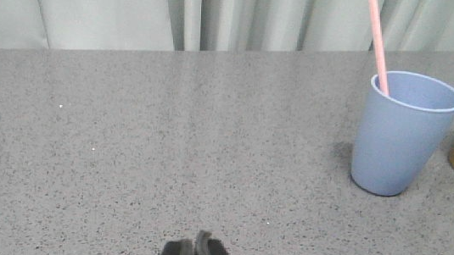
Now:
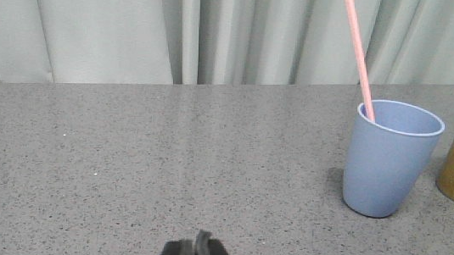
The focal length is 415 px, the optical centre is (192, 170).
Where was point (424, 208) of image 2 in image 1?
[435, 186]
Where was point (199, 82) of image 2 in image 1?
[202, 49]
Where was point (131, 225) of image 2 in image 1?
[130, 204]
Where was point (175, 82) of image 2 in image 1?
[176, 48]
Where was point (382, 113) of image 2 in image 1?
[396, 86]
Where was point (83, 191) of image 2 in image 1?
[80, 167]
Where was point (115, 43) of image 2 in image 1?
[113, 6]
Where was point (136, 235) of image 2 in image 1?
[135, 214]
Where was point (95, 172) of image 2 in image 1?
[93, 147]
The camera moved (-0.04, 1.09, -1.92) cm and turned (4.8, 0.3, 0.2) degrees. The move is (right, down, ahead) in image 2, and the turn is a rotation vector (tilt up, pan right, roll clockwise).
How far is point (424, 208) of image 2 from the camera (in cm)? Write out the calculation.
Match in image 1: (435, 186)
Lens distortion: small
Without the rotation = (435, 186) rotated by (-4.8, -0.3, -0.2) degrees = (434, 220)
Shift in y = 220 - 208 = 12 px
Pixels from centre = 220 - 170 = 50 px
Depth = (focal length * move down - pixels from centre * move ahead) / shift = (415 * 1.09 - 50 * (-1.92)) / 12 = (452.35 - (-96)) / 12 = 548.35 / 12 = 45.7 cm
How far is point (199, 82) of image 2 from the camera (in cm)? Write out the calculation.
Match in image 1: (202, 49)
Lens distortion: small
Without the rotation = (202, 49) rotated by (-4.8, -0.3, -0.2) degrees = (199, 86)
Shift in y = 86 - 82 = 4 px, too small to triangulate
Depth ~ 75.7 cm
